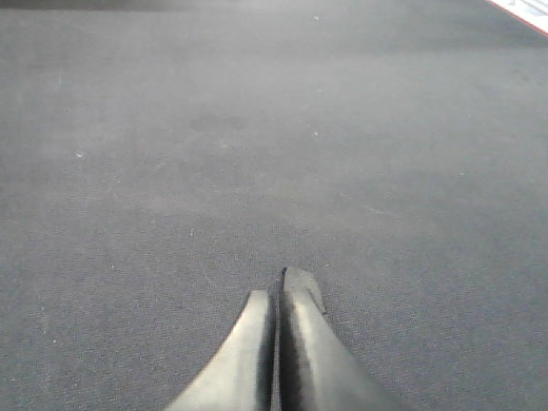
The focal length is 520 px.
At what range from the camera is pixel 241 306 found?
42.9 cm

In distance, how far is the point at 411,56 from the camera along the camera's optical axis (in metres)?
0.882

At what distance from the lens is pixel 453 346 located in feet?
1.377

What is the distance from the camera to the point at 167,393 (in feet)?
1.188

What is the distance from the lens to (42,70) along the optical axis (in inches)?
27.77

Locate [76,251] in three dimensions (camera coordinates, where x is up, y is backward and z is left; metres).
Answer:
(-0.039, -0.453, 0.170)

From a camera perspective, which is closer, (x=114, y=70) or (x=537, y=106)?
(x=114, y=70)

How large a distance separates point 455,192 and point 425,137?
114 mm

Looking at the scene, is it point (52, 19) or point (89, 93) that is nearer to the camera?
point (89, 93)

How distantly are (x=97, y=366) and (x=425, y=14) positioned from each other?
0.967 m

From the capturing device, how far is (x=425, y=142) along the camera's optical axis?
661 mm

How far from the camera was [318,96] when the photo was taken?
2.392 ft

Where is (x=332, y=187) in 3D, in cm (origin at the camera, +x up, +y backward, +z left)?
(2.0, -56.6, -6.4)

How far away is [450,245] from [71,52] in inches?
23.10

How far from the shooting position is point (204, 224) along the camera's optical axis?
0.497 metres

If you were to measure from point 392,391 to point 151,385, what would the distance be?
6.78 inches

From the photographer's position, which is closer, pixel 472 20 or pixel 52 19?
pixel 52 19

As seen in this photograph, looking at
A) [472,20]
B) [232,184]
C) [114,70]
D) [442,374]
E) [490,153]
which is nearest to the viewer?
[442,374]

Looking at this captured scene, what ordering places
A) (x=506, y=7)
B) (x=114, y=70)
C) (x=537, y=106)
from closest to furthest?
(x=114, y=70)
(x=537, y=106)
(x=506, y=7)

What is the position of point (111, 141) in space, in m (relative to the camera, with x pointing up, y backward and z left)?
(0.072, -0.590, 0.184)

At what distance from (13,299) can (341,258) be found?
0.275 meters

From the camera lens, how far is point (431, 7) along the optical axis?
1.107 metres

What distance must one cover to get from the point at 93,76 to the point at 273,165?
301 millimetres
